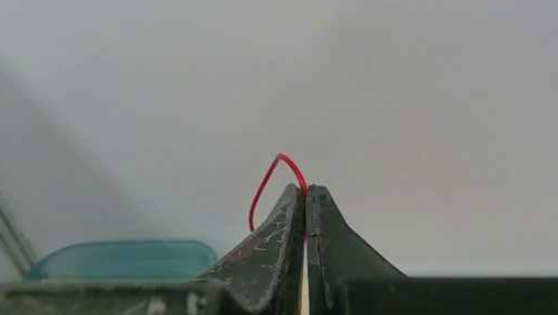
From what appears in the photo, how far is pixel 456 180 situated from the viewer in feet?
2.402

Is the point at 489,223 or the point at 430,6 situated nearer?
the point at 430,6

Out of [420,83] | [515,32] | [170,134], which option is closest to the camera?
[515,32]

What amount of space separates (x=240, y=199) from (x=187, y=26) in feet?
1.021

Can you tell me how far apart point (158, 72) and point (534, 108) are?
0.560m

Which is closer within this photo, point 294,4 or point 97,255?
point 294,4

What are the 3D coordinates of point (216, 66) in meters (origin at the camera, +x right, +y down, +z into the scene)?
(-0.091, -0.137, 0.717)

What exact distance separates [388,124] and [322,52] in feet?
0.489

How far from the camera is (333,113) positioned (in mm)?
717

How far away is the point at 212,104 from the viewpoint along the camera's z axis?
75.3 centimetres

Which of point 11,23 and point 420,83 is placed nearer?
point 420,83

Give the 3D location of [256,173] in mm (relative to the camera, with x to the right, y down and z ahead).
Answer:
(-36, 27, 807)

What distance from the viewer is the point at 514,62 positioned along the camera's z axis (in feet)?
2.016

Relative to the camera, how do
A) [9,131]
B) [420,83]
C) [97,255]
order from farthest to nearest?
[97,255] > [9,131] > [420,83]

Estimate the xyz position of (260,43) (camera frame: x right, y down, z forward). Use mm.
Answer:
(-25, -165, 681)

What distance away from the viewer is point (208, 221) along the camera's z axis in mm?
891

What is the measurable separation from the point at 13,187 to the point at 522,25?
924 millimetres

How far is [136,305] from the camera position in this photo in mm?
34

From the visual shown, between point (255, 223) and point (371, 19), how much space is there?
0.421 metres

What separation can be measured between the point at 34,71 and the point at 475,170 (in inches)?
28.30

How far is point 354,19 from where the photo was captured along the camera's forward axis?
2.078ft

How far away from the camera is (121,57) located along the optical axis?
2.435 feet

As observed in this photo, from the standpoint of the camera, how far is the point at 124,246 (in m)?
0.946
